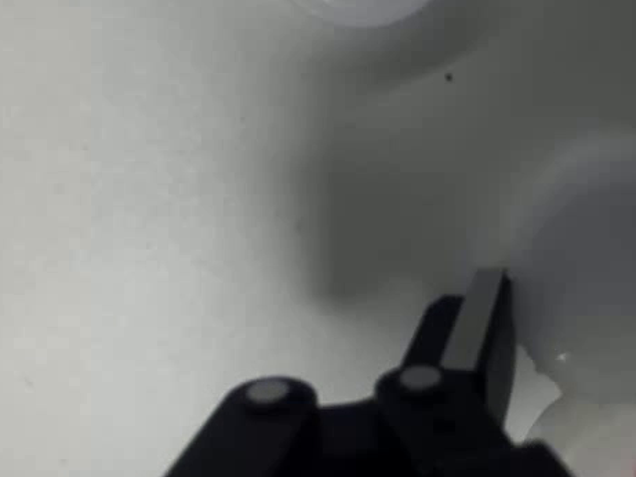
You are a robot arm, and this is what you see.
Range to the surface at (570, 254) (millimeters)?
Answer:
~151 millimeters
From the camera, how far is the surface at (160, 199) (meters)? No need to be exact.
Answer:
~0.16 meters
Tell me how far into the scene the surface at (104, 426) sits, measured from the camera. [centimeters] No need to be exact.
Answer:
~17 centimeters
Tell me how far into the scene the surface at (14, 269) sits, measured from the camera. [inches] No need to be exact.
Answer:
~6 inches
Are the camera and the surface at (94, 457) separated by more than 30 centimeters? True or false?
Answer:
false
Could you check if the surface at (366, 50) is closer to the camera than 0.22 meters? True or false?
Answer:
true
